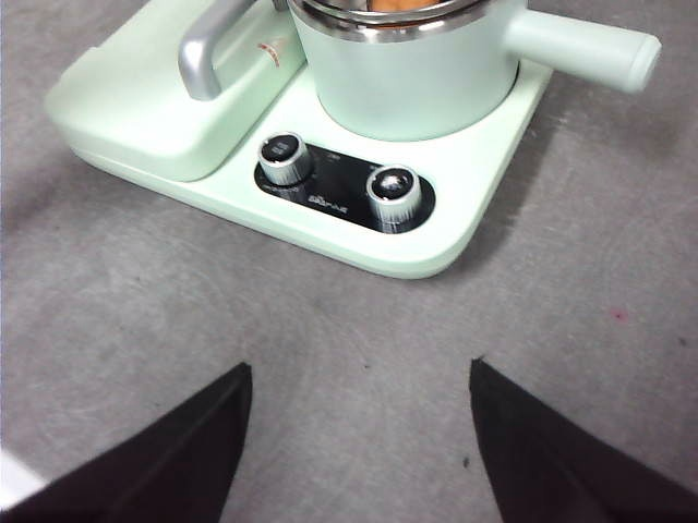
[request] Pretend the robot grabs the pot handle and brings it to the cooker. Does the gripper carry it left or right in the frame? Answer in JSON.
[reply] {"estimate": "left"}
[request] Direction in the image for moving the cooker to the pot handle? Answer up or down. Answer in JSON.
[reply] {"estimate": "up"}
